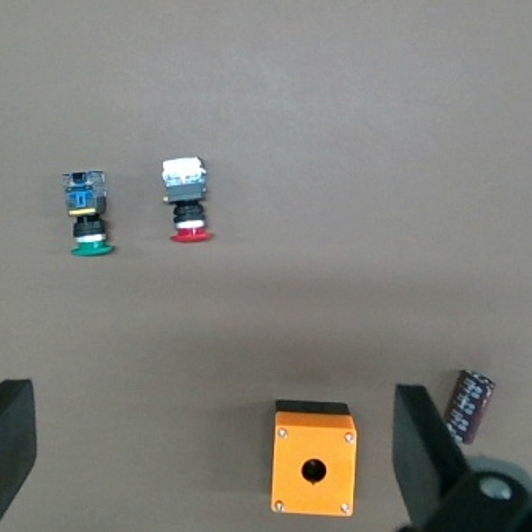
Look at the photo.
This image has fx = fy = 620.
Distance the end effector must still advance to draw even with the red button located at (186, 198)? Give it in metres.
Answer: approximately 0.410 metres
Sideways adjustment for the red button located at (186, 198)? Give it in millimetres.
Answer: left by 55 millimetres
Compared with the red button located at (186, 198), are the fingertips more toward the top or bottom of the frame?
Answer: bottom
